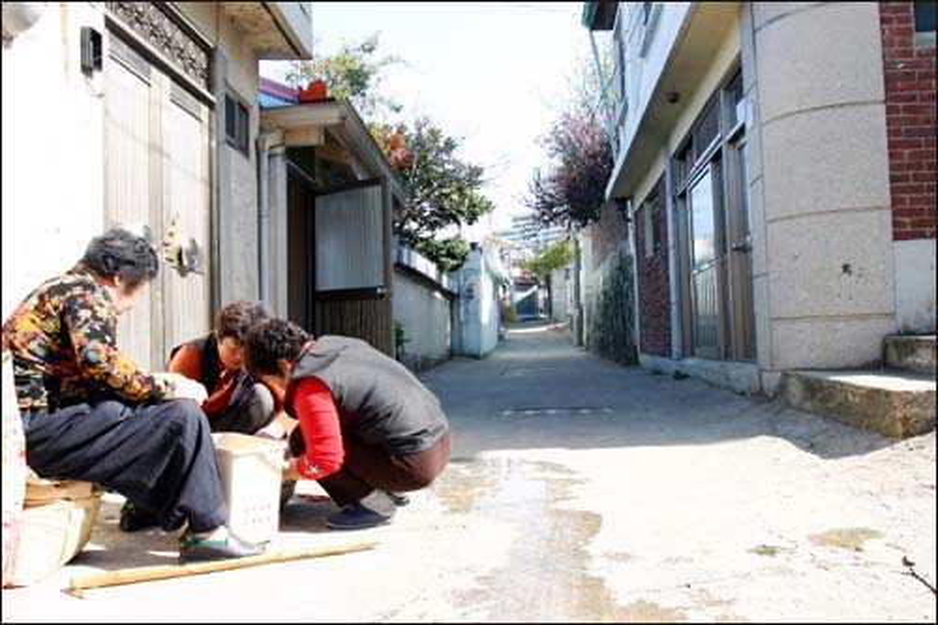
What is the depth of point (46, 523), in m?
2.221
